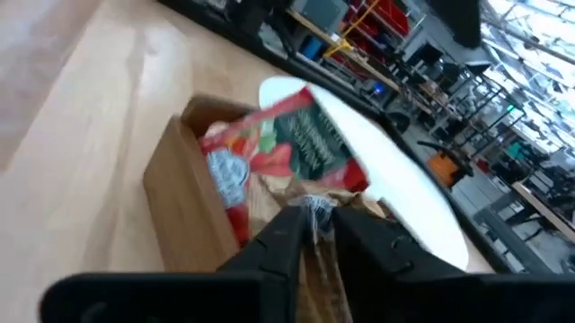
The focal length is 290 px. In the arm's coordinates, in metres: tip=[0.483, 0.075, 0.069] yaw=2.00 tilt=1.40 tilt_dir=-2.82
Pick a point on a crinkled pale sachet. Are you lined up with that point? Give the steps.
Crinkled pale sachet: at (313, 208)
Where the gripper would land if lowered vertically: (317, 211)
Gap right in the picture ~ -0.007 m
Gap up in the picture ~ -0.009 m
Picture right, in the arm's axes = (cos(yaw), sin(yaw)) = (cos(2.00), sin(2.00)) = (-0.416, 0.909)
Picture up, in the arm's axes = (-sin(yaw), cos(yaw)) = (-0.909, -0.416)
Move = gap right * picture right + gap up * picture up = -0.007 * (-0.416, 0.909) + (-0.009) * (-0.909, -0.416) = (0.011, -0.003) m
Target = tip + move = (0.483, 0.075) + (0.011, -0.003) = (0.494, 0.072) m
Length of the move = sqrt(0.011**2 + (-0.003)**2) = 0.011 m
Lined up (within 0.02 m)? 0.011 < 0.02, so yes
